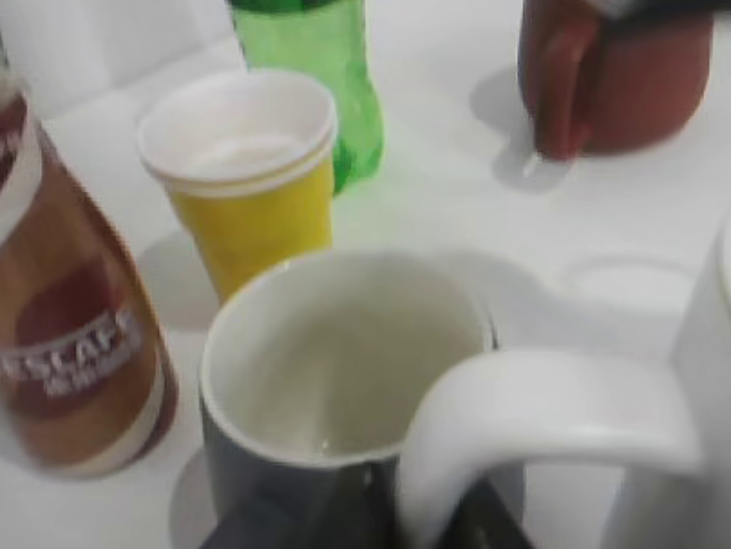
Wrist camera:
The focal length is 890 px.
Is the green soda bottle at (294,17) more in the foreground than the dark cup at (339,386)?
(1) No
(2) Yes
1
Could you estimate how far pixel (243,448) is from the camera?
(1) 45 cm
(2) 31 cm
(3) 14 cm
(4) 21 cm
4
So how far is the dark cup at (339,386) from pixel (243,448)?
(1) 39 cm
(2) 13 cm
(3) 8 cm
(4) 23 cm
3
If you measured from the camera, how much farther would pixel (540,196) be than pixel (355,256)?
(1) 10 cm
(2) 15 cm
(3) 7 cm
2
Estimate the distance that separates the green soda bottle at (294,17) and pixel (82,133).
(1) 19 cm
(2) 10 cm
1
Relative to the camera, is pixel (487,372) farther off than pixel (496,225)?
(1) Yes
(2) No
2
